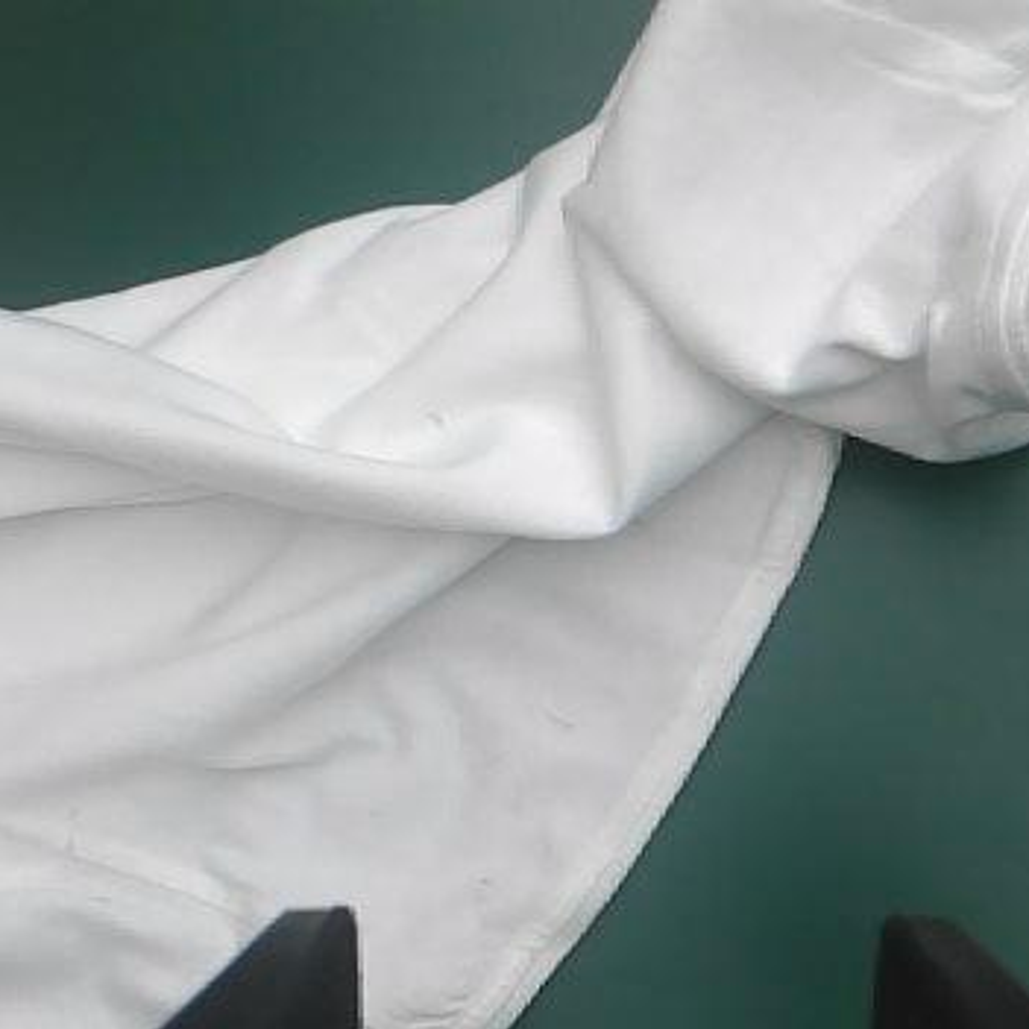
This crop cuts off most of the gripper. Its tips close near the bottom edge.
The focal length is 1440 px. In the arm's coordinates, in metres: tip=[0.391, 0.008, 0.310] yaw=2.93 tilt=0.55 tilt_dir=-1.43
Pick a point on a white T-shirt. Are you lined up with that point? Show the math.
White T-shirt: at (332, 570)
Spot straight below the gripper: (801, 919)
Gap right in the image ≈ -0.116 m
Gap up in the image ≈ 0.083 m
Image right, in the arm's axes = (cos(yaw), sin(yaw)) = (cos(2.93), sin(2.93)) = (-0.978, 0.210)
Image up, in the arm's axes = (-sin(yaw), cos(yaw)) = (-0.210, -0.978)
Move = gap right · image right + gap up · image up = -0.116 · (-0.978, 0.210) + 0.083 · (-0.210, -0.978) = (0.096, -0.106) m
New position = tip + move = (0.391, 0.008) + (0.096, -0.106) = (0.487, -0.098) m
Length of the move = √(0.096² + (-0.106)²) = 0.143 m
Lined up (within 0.02 m)? 0.143 ≥ 0.02, so no
